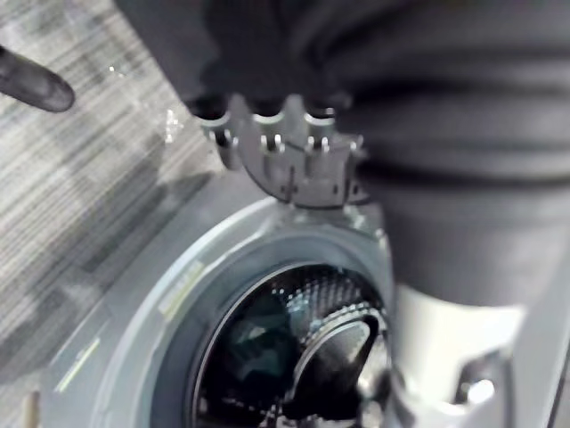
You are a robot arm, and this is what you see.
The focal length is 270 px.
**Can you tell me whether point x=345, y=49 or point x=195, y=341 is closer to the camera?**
Looks like point x=345, y=49.

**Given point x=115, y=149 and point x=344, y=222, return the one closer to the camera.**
Point x=344, y=222 sits closer.

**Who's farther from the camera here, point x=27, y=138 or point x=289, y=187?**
point x=27, y=138

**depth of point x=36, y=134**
It's roughly 46.3 cm from the lens.

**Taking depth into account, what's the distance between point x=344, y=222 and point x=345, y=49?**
It's about 28.3 cm.

